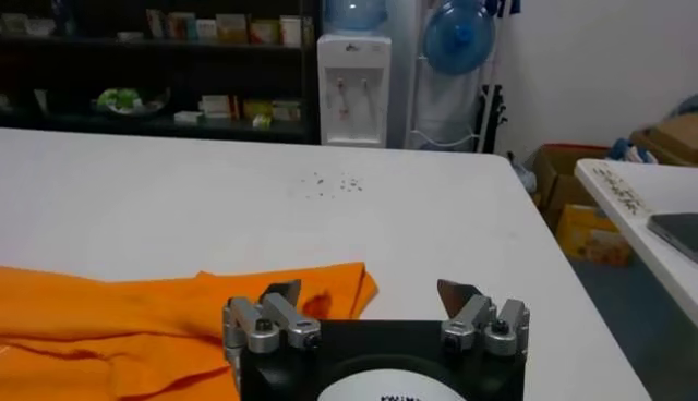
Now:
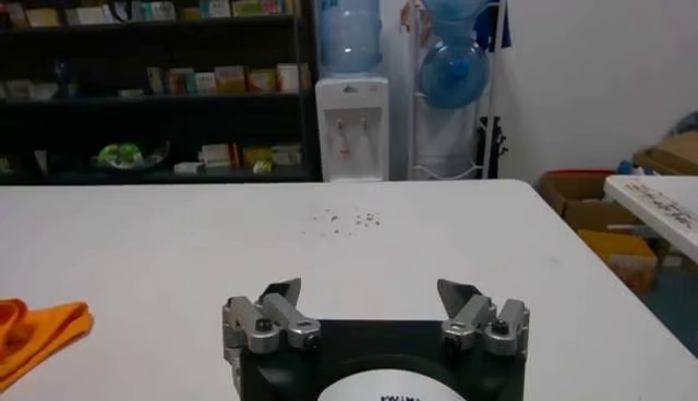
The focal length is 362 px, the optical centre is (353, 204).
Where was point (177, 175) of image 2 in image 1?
[176, 125]
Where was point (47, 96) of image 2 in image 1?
[44, 33]
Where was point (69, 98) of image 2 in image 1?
[66, 37]
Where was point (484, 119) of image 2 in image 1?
[486, 87]
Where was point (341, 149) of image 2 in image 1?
[341, 109]
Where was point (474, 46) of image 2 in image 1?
[482, 10]
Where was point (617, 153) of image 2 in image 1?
[617, 130]
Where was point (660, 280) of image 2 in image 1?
[633, 258]
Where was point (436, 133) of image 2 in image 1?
[438, 98]
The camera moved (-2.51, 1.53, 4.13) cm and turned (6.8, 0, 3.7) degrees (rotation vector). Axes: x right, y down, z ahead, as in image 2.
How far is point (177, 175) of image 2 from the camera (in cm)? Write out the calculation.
In image 1: (176, 125)
Lens distortion: small
With the camera's turn undone = (176, 125) rotated by (-6.8, 0, -3.7) degrees = (176, 180)
Shift in y = 180 − 175 = 5 px, too small to triangulate
Depth by eye ≈ 176.7 cm
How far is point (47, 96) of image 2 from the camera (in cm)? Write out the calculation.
In image 1: (44, 33)
Lens distortion: small
With the camera's turn undone = (44, 33) rotated by (-6.8, 0, -3.7) degrees = (49, 102)
Shift in y = 102 − 96 = 6 px, too small to triangulate
Depth by eye ≈ 179.4 cm
